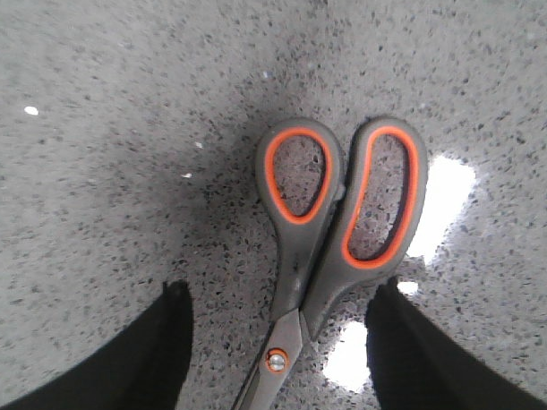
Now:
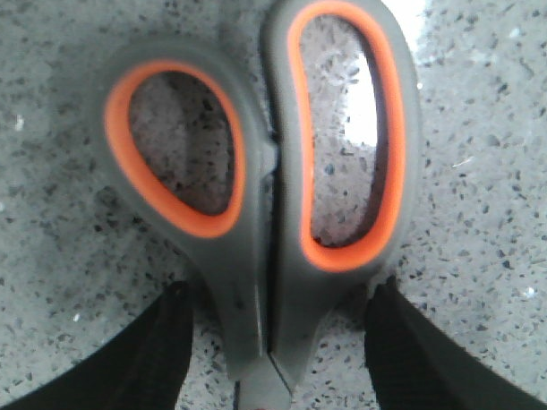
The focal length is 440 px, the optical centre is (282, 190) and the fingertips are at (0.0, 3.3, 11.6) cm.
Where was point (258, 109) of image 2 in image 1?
[342, 167]
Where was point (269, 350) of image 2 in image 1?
[300, 307]
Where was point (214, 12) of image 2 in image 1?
[336, 117]
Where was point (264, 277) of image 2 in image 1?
[314, 260]
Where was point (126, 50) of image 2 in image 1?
[287, 120]
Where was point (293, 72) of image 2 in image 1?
[366, 154]
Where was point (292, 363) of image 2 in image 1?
[311, 320]
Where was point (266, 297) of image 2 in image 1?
[310, 272]
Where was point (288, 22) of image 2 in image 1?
[371, 131]
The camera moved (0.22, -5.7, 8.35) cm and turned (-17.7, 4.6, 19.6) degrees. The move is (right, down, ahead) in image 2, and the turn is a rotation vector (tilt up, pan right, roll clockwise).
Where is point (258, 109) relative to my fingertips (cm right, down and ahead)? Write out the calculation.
In image 1: (342, 167)
Lens distortion: small
Corrected for the turn = (342, 167) rotated by (17.7, -4.6, -19.6) degrees = (274, 13)
Shift in y = 13 − 109 = -96 px
Pixels from centre = 13 − 190 = -177 px
Depth = (focal length × move down − pixels from centre × move ahead) ÷ shift = (440 × (-5.7) − (-177) × 8.35) ÷ (-96) = (-2508 − (-1477.95)) ÷ (-96) = -1030.05 ÷ (-96) = 10.7 cm
Right of the camera = (x − centre x) × depth ÷ focal length = (258 − 282) × 10.7 ÷ 440 = -0.6 cm
Down from the camera = (y − centre y) × depth ÷ focal length = (109 − 190) × 10.7 ÷ 440 = -2.0 cm
Offset = (right, down, depth) − fingertips = (-0.6, -2.0, 10.7) − (0.0, 3.3, 11.6) = (-0.6, -5.3, -0.9) cm
Is that point where the fingertips would close? no
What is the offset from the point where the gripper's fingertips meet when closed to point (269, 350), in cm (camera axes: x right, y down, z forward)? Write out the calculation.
In image 1: (300, 307)
Lens distortion: small
Corrected for the turn = (300, 307) rotated by (17.7, -4.6, -19.6) degrees = (279, 164)
Shift in y = 164 − 350 = -186 px
Pixels from centre = 164 − 190 = -26 px
Depth = (focal length × move down − pixels from centre × move ahead) ÷ shift = (440 × (-5.7) − (-26) × 8.35) ÷ (-186) = (-2508 − (-217.1)) ÷ (-186) = -2290.9 ÷ (-186) = 12.3 cm
Right of the camera = (x − centre x) × depth ÷ focal length = (269 − 282) × 12.3 ÷ 440 = -0.4 cm
Down from the camera = (y − centre y) × depth ÷ focal length = (350 − 190) × 12.3 ÷ 440 = 4.5 cm
Offset = (right, down, depth) − fingertips = (-0.4, 4.5, 12.3) − (0.0, 3.3, 11.6) = (-0.4, 1.2, 0.7) cm
Is that point where the fingertips would close? maybe
